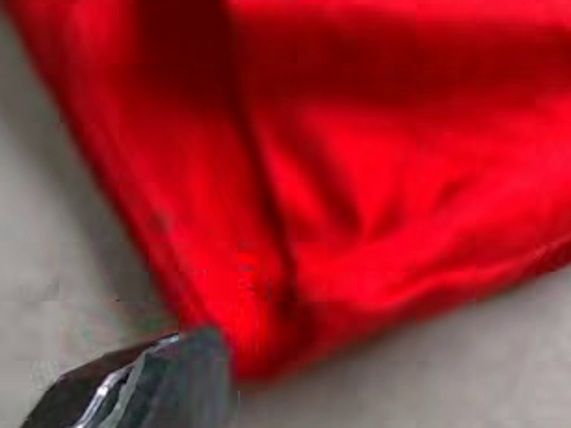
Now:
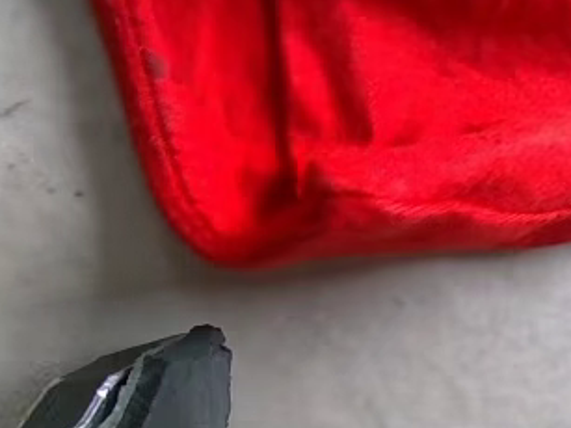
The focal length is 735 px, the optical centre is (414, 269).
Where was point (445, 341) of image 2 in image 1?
[473, 381]
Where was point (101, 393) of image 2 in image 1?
on the gripper
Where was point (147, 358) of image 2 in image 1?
on the gripper
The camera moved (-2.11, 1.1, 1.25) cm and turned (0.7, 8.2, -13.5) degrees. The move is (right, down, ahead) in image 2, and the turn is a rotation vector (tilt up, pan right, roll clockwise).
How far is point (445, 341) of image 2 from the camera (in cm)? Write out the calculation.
Match in image 1: (473, 381)
Lens distortion: small
With the camera's turn undone = (473, 381) rotated by (-0.7, -8.2, 13.5) degrees = (340, 389)
Disparity in x = 340 - 445 = -105 px
Pixels from centre = 340 - 414 = -74 px
Depth = (focal length * move right - pixels from centre * move ahead) / disparity = (735 * (-2.11) - (-74) * 1.25) / (-105) = (-1550.85 - (-92.5)) / (-105) = -1458.35 / (-105) = 13.9 cm
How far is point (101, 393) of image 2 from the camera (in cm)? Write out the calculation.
Match in image 1: it moves with the camera, so can't triangulate
Depth: about 7.3 cm
